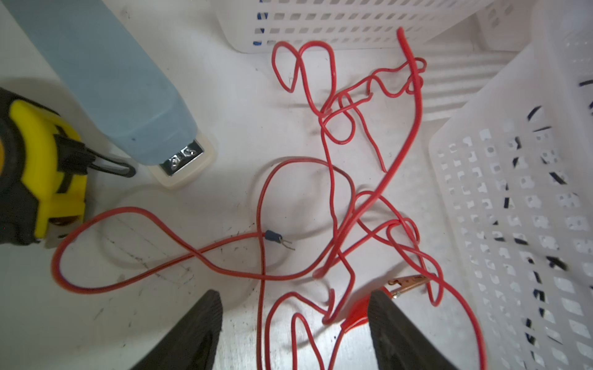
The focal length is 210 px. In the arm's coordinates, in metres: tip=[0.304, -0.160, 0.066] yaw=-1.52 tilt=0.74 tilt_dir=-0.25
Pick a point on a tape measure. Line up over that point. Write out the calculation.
Tape measure: at (52, 154)
Going straight down, the gripper lands at: (274, 281)
Offset right in the image: about -0.115 m
Offset up in the image: about 0.065 m
Image right, in the arm's axes = (cos(yaw), sin(yaw)) = (cos(-1.52), sin(-1.52)) = (0.051, -0.999)
Image up, in the arm's axes = (-sin(yaw), cos(yaw)) = (0.999, 0.051)
Move = offset right * image right + offset up * image up = -0.115 * (0.051, -0.999) + 0.065 * (0.999, 0.051) = (0.059, 0.118) m
Goal = tip + move = (0.304, -0.160) + (0.059, 0.118) = (0.363, -0.042) m
Length of the move = sqrt(0.059^2 + 0.118^2) = 0.132 m
Lined up to begin with (within 0.02 m)? 0.132 >= 0.02, so no
